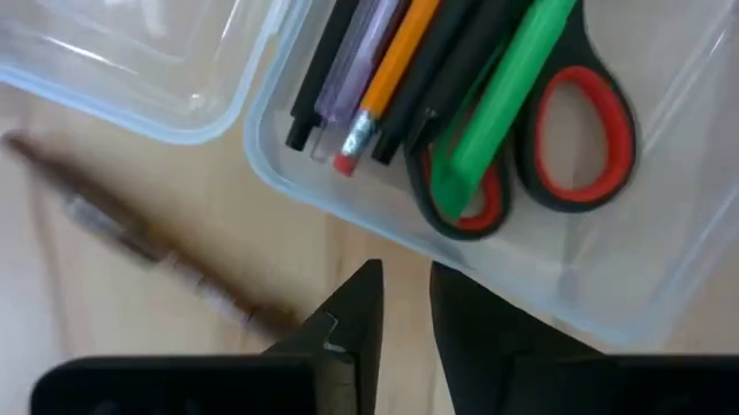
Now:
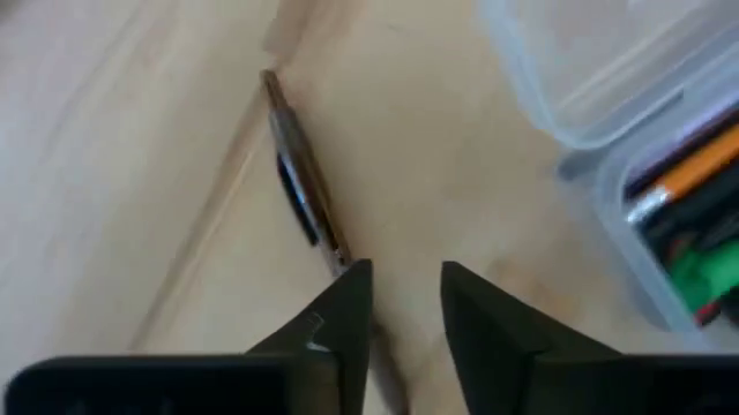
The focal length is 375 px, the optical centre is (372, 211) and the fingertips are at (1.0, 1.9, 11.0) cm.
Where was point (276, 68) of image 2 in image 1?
[22, 130]
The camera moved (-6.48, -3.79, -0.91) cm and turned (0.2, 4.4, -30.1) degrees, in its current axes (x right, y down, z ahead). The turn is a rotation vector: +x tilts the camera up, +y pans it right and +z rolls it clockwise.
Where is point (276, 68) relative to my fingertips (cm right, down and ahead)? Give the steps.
Match in image 1: (22, 130)
Lens distortion: small
With the camera's turn undone = (22, 130) rotated by (-0.2, -4.4, 30.1) degrees = (63, -58)
Shift in x = 63 − 276 = -213 px
Pixels from centre = 63 − 372 = -309 px
Depth = (focal length × move right − pixels from centre × move ahead) ÷ shift = (375 × (-6.48) − (-309) × (-0.91)) ÷ (-213) = (-2430 − 281.19) ÷ (-213) = -2711.19 ÷ (-213) = 12.7 cm
Right of the camera = (x − centre x) × depth ÷ focal length = (276 − 372) × 12.7 ÷ 375 = -3.3 cm
Down from the camera = (y − centre y) × depth ÷ focal length = (68 − 211) × 12.7 ÷ 375 = -4.8 cm
Offset = (right, down, depth) − fingertips = (-3.3, -4.8, 12.7) − (1.0, 1.9, 11.0) = (-4.3, -6.7, 1.7) cm
Between the fingers? no
